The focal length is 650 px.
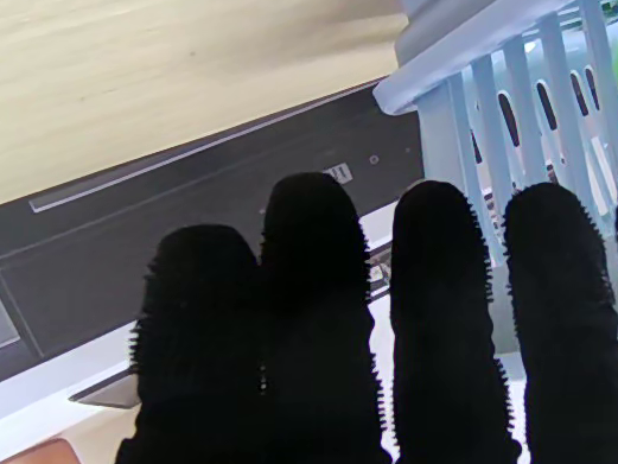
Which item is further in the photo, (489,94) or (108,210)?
(108,210)

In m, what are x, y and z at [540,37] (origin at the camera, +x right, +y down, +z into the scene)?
(0.089, -0.075, 0.239)

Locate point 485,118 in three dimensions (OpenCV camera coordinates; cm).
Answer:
(7.6, -4.9, 27.1)

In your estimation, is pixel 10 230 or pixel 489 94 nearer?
pixel 489 94

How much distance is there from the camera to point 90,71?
12.63 inches

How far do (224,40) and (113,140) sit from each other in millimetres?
131

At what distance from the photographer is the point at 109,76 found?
332mm

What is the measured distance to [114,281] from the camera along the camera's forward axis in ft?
1.74

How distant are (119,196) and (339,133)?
18.3cm

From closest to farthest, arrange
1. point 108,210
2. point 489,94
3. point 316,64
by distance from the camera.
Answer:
point 489,94 < point 316,64 < point 108,210

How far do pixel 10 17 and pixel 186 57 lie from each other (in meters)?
0.11

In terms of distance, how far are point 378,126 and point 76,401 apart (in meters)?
0.32

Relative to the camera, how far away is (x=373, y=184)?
574mm

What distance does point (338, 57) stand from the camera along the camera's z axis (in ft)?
1.46

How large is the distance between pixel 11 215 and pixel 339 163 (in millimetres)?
248

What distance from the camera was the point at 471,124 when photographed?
28.5 cm

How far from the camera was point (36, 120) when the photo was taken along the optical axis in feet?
1.16

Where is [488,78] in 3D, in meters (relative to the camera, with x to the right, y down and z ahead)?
(0.077, -0.066, 0.271)

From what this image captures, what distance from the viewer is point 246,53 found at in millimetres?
369

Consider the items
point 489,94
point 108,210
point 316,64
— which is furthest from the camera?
point 108,210

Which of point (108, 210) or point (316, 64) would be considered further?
point (108, 210)

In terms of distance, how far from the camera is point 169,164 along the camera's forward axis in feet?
1.77

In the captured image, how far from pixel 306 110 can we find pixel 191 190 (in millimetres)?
117
